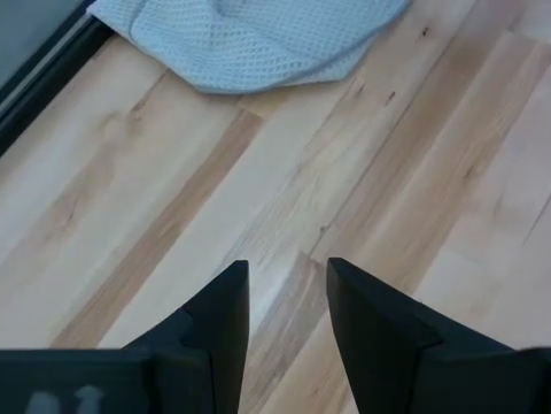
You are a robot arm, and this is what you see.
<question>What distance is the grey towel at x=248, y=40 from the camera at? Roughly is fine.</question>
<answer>approx. 36 centimetres</answer>
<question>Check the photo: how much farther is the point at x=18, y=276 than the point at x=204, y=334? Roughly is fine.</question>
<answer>approx. 25 centimetres</answer>
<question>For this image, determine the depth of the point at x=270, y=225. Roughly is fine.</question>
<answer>approx. 30 centimetres</answer>
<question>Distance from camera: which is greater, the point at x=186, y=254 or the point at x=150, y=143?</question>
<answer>the point at x=150, y=143</answer>
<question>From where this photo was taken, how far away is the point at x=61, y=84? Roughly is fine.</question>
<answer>approx. 39 centimetres</answer>
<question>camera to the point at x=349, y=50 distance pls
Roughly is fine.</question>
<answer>approx. 35 centimetres</answer>
